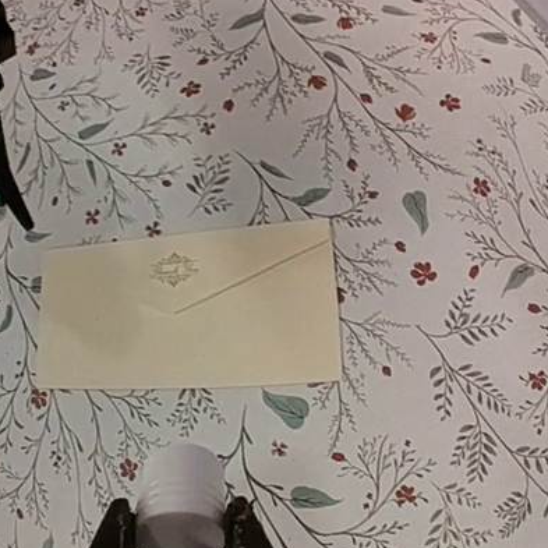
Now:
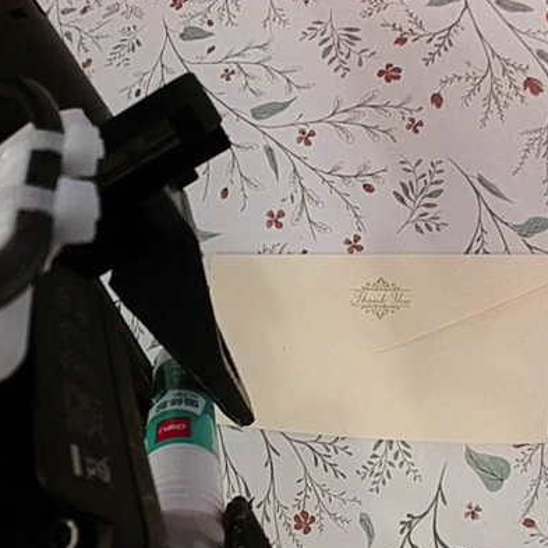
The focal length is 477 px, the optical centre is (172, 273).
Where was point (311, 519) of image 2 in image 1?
[134, 466]
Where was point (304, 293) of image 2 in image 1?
[114, 273]
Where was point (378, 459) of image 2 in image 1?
[184, 406]
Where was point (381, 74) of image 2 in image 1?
[183, 91]
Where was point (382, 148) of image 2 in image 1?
[179, 150]
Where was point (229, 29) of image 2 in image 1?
[68, 68]
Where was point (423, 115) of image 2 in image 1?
[215, 119]
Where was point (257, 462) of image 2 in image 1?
[85, 419]
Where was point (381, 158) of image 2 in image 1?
[178, 158]
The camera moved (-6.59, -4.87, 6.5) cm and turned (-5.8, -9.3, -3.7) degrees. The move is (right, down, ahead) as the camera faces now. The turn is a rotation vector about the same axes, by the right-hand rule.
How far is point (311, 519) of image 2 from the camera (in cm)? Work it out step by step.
In image 1: (134, 466)
Lens distortion: too large to triangulate
Estimated depth ~ 25.1 cm
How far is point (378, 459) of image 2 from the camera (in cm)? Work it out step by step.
In image 1: (184, 406)
Lens distortion: too large to triangulate
Estimated depth ~ 24.4 cm
